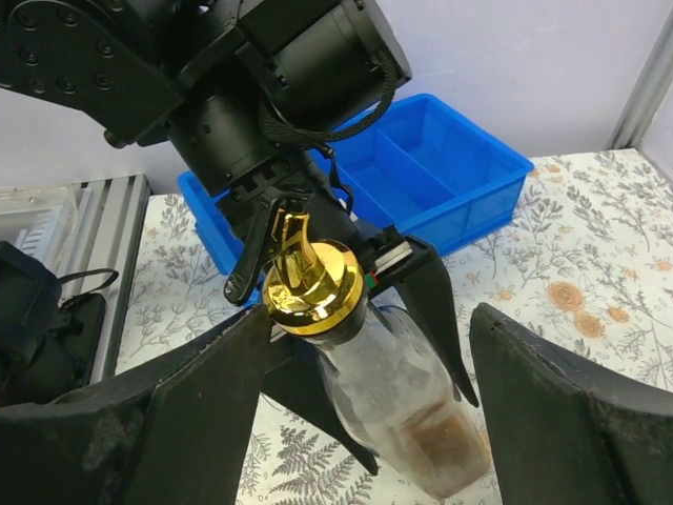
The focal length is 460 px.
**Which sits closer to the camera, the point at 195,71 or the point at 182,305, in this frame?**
the point at 195,71

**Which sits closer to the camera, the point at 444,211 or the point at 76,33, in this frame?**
the point at 76,33

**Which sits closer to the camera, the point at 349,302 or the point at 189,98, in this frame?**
the point at 349,302

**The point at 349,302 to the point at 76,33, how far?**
13.5 cm

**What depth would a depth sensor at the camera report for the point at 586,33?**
56.9 cm

